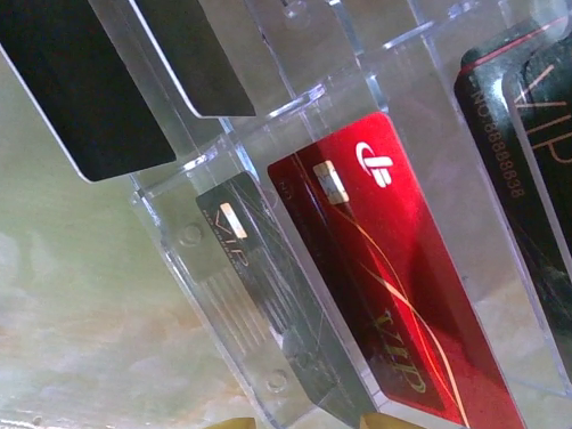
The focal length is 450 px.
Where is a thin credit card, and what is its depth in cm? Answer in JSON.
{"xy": [351, 196], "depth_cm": 10.5}
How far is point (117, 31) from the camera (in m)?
0.135
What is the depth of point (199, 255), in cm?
15.1
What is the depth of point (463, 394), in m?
0.112
